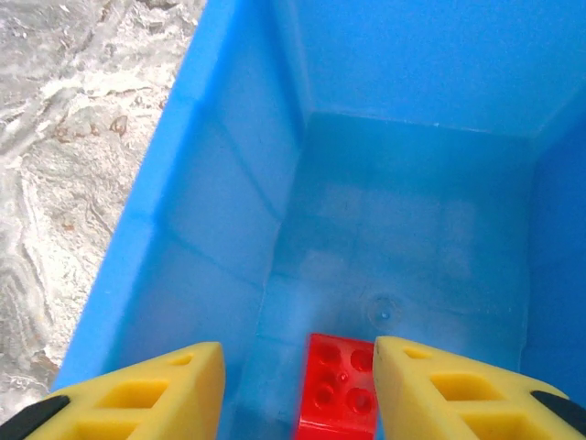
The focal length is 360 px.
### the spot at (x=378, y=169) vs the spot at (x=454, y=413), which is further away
the spot at (x=378, y=169)

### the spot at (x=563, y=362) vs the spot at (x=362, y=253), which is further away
the spot at (x=362, y=253)

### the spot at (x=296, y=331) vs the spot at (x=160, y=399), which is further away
the spot at (x=296, y=331)

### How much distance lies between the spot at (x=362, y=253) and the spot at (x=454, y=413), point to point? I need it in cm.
approx. 13.2 centimeters

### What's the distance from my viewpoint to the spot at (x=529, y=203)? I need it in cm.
approx. 18.2 centimeters

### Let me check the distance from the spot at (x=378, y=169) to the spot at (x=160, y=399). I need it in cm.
approx. 16.7 centimeters

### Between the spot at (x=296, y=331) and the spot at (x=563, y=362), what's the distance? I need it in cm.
approx. 11.1 centimeters

